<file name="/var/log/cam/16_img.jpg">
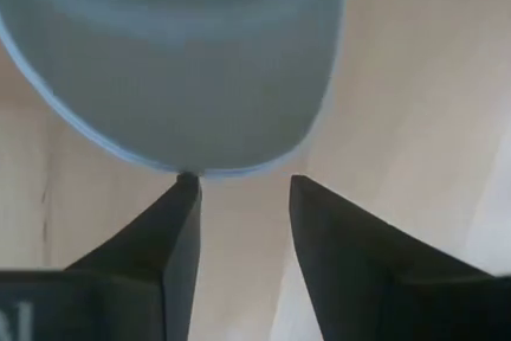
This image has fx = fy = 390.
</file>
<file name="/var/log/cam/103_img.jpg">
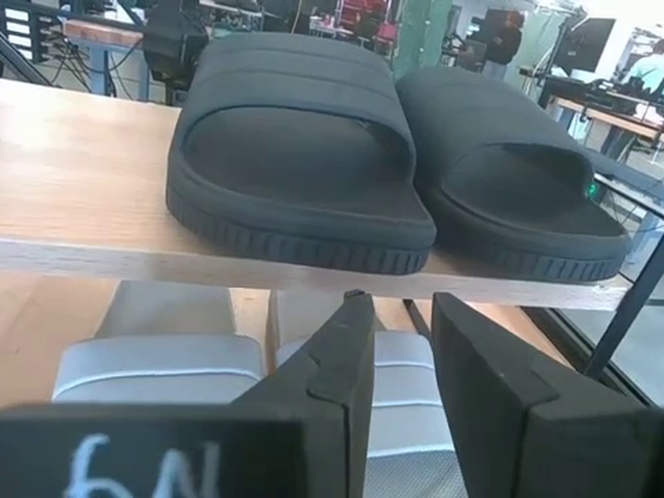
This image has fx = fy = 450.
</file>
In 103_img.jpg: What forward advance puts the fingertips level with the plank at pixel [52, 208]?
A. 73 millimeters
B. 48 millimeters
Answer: B
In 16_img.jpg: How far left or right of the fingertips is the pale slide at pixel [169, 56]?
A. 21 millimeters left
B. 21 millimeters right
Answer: A
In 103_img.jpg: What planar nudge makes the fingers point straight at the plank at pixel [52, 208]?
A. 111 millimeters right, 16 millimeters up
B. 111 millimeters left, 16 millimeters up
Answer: B
